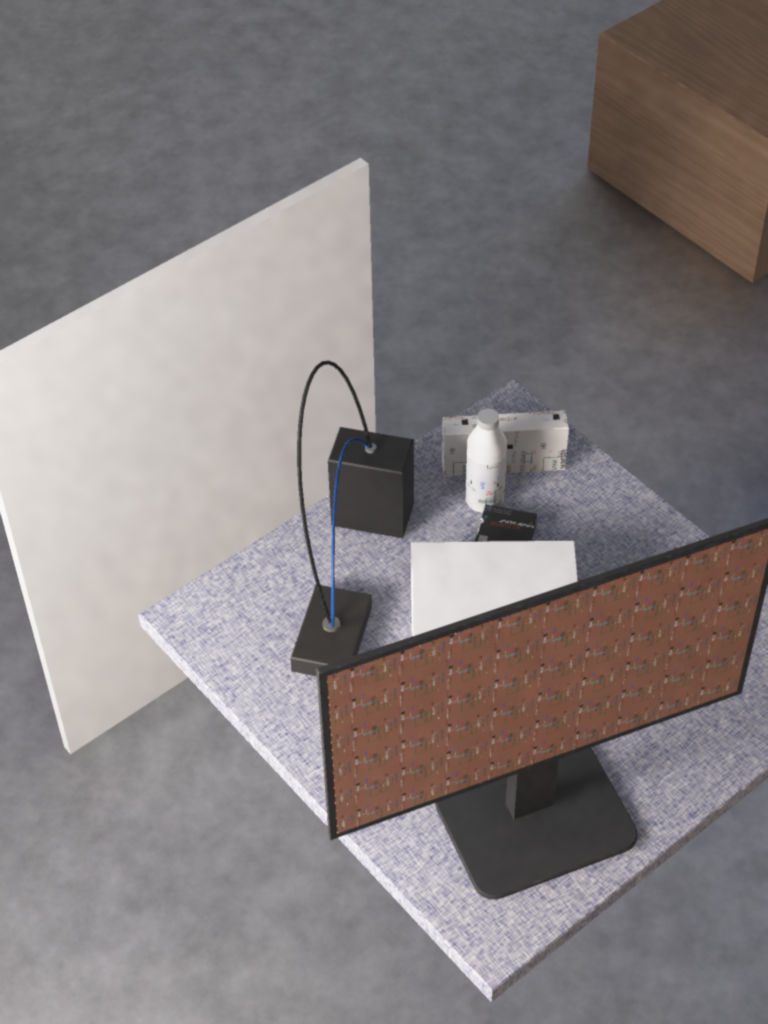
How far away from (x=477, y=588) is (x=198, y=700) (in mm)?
1063

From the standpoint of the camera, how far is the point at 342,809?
2074 millimetres

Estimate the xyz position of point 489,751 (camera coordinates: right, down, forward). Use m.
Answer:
(0.123, 0.278, 2.107)

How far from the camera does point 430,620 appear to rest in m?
2.384

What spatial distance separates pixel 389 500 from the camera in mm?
2525

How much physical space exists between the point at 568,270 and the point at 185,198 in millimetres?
922

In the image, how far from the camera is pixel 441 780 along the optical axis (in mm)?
2113

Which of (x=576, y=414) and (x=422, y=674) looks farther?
(x=576, y=414)

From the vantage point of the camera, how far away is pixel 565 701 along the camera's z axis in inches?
82.29

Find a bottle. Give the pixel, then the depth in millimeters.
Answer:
[486, 462], 2531 millimeters

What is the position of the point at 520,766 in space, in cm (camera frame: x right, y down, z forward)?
(16.3, 30.3, 216.0)

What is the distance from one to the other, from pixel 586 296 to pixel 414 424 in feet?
1.787

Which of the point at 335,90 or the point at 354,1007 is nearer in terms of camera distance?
the point at 354,1007

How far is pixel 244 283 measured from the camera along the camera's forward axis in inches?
110.35

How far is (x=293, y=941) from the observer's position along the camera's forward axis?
3023mm

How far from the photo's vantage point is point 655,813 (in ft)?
7.504

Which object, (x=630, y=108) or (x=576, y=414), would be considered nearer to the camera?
(x=576, y=414)

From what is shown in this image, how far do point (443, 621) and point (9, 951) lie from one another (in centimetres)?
111.5
